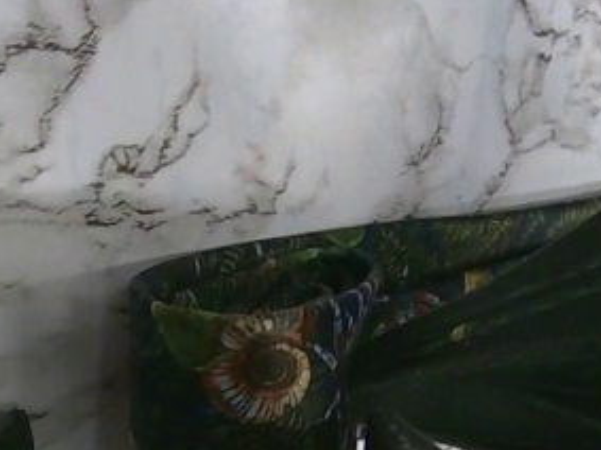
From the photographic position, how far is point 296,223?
188 millimetres

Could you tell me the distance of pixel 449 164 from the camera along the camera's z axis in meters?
0.224

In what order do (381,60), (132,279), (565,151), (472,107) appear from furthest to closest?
(565,151), (472,107), (381,60), (132,279)

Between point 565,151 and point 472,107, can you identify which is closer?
point 472,107

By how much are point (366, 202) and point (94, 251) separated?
7.5 cm

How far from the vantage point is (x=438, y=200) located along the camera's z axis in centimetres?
22.4

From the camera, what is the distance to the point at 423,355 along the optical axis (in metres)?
0.165

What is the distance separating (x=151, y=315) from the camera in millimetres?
139

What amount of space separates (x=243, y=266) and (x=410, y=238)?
0.057 m

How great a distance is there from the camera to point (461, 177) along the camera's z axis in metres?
0.229

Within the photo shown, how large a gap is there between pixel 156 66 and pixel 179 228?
31 millimetres

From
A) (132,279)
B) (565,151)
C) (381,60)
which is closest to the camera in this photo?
(132,279)

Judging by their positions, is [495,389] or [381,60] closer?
[495,389]

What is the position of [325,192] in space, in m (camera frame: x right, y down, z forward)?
(0.005, -0.007, 0.193)

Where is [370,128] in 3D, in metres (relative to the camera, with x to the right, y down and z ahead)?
(0.016, -0.022, 0.200)

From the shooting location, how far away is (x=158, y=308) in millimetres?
138

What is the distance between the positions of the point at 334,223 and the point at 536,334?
0.061 meters

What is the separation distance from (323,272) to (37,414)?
0.213 ft

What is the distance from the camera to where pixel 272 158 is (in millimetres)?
180

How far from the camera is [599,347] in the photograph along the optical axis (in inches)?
5.55

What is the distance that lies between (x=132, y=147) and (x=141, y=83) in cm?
1.2

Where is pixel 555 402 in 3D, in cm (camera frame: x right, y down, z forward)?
(4.8, 3.4, 15.8)
